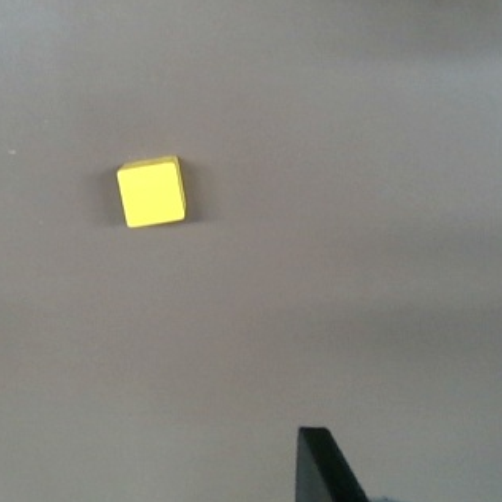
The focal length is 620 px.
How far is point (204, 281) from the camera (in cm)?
58.1
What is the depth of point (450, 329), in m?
0.575
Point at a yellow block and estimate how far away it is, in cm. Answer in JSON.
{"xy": [153, 199], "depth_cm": 51.7}
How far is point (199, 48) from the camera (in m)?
0.535
